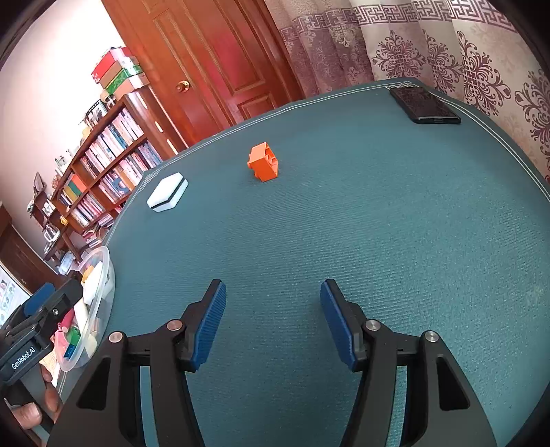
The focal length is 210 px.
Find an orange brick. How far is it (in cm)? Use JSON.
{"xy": [263, 162], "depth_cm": 21.6}
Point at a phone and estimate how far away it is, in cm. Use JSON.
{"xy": [425, 105], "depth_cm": 20.6}
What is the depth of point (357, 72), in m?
0.39
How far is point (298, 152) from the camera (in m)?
0.25
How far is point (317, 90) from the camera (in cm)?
53.8
